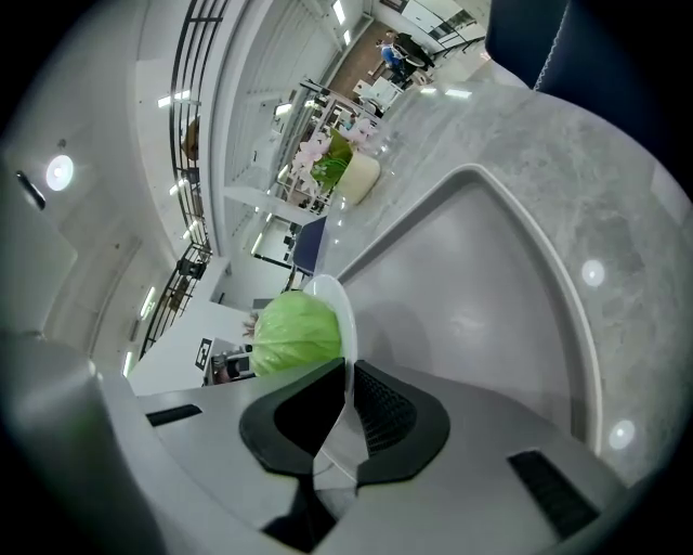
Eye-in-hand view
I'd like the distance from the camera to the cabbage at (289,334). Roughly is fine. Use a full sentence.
The z-distance from the camera to the cabbage at (289,334) is 122 millimetres.
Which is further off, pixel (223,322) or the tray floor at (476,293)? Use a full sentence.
Of pixel (223,322) and the tray floor at (476,293), the camera is farther from pixel (223,322).
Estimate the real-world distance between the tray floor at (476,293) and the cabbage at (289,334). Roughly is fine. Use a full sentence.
The tray floor at (476,293) and the cabbage at (289,334) sit about 143 millimetres from each other.
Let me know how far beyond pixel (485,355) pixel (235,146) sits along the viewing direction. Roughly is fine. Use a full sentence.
Depth-wise, pixel (235,146) exceeds pixel (485,355) by 1898 millimetres.
